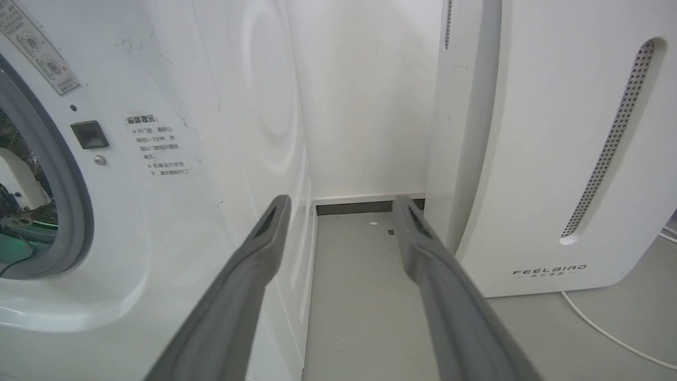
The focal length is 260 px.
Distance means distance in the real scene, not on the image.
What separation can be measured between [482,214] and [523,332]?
293mm

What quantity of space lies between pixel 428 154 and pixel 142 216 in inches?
26.76

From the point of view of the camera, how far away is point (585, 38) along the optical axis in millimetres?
284

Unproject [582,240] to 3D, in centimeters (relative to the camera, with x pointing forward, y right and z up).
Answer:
(44.8, 43.7, -9.3)

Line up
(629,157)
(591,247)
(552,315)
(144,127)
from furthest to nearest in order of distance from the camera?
(552,315) > (591,247) > (629,157) > (144,127)

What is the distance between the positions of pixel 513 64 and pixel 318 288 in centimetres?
56.6

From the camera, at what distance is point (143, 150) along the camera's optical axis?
0.616 feet

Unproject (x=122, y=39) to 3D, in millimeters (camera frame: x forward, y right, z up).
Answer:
(150, -129, 89)

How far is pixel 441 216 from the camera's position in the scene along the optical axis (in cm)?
54.1

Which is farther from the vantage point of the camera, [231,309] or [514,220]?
[514,220]

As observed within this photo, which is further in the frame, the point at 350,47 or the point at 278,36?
the point at 350,47

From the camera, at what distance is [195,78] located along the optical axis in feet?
0.600

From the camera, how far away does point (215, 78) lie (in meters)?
0.212

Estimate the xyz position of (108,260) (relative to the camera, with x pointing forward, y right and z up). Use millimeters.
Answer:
(282, -257, -81)

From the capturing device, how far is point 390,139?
2.373ft

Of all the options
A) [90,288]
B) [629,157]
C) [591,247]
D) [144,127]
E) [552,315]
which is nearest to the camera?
[144,127]

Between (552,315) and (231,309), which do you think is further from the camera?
(552,315)

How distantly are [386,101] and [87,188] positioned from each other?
24.01 inches

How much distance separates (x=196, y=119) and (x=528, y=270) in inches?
23.87

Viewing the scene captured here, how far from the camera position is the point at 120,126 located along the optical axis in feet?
0.586

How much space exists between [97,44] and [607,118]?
535mm

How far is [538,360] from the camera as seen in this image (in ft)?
1.497

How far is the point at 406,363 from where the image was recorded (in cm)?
48.0
